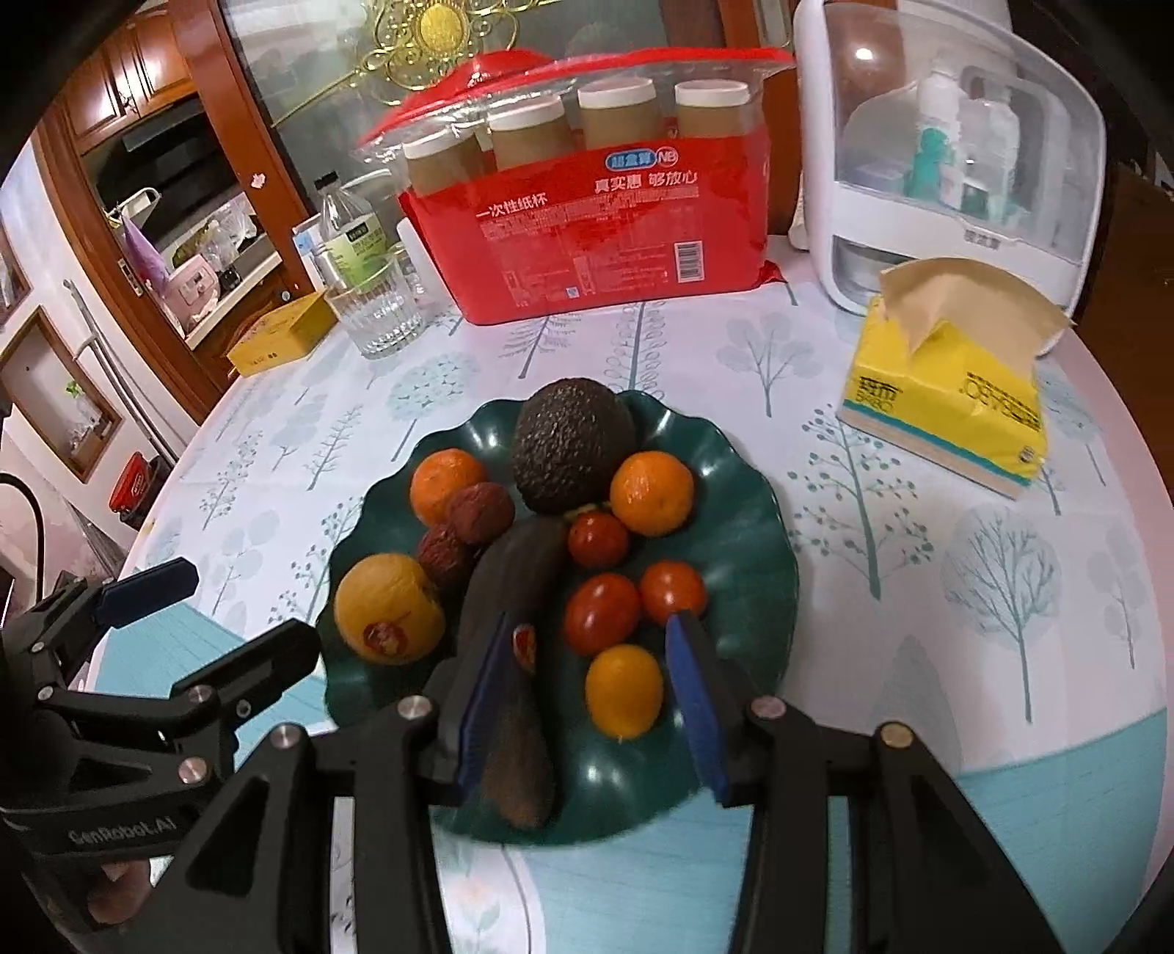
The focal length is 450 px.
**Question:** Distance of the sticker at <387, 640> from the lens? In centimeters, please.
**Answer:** 17.8 centimeters

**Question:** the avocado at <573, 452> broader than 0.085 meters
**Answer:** no

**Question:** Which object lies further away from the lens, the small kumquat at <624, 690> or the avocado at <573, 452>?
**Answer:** the avocado

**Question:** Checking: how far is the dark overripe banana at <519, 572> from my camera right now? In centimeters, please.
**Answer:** 19.0 centimeters

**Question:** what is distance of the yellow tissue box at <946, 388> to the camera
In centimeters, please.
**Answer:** 17.8 centimeters

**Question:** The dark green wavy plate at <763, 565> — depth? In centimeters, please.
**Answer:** 18.5 centimeters

